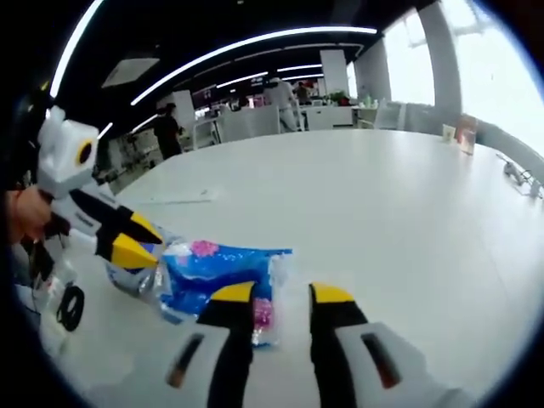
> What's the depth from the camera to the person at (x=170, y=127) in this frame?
278.5 centimeters
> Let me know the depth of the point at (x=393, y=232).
18.8 centimeters
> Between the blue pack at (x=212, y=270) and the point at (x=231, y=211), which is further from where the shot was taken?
The point at (x=231, y=211)
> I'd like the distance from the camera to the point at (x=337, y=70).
376.6 centimeters
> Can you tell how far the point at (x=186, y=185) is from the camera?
44.6 centimeters
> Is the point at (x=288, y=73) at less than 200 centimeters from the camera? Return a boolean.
False
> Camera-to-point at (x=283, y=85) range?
203.2 centimeters
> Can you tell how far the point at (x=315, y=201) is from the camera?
27.5 centimeters
